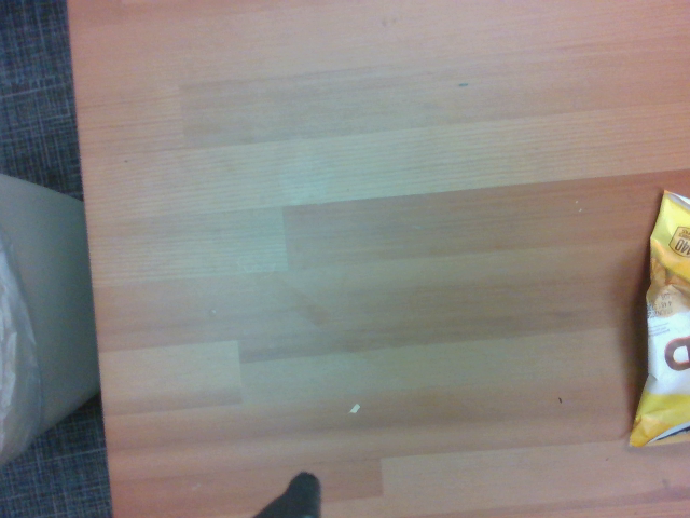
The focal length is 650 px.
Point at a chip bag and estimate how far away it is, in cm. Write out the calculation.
Position in the image: (664, 323)
Edge pixels: (659, 205), (659, 444)
Size in pixels = 444 − 205 = 239 px
Actual size ≈ 15.5 cm
Depth = focal length × actual size ÷ size in pixels = 650 × 15.5 ÷ 239 = 42.2 cm
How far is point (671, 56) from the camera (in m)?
0.435
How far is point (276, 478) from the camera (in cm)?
43.3
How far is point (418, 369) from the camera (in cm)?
43.4
